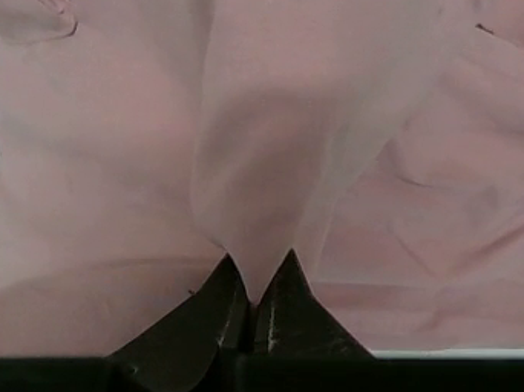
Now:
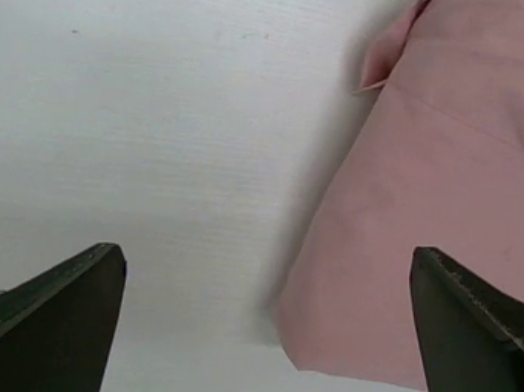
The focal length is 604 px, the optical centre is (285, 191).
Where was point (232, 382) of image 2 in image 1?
out of view
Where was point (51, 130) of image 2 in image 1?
out of view
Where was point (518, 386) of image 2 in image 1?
on the gripper
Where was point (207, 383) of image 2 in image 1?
out of view
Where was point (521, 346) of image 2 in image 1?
on the gripper
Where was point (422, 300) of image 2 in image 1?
on the gripper
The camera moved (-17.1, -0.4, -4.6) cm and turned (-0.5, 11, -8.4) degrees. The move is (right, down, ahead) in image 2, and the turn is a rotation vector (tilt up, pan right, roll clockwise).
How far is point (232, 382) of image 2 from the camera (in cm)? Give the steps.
Match in image 1: out of view, so can't triangulate
Estimated depth ≈ 43.1 cm
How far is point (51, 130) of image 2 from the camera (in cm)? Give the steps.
Match in image 1: out of view, so can't triangulate
Estimated depth ≈ 35.5 cm
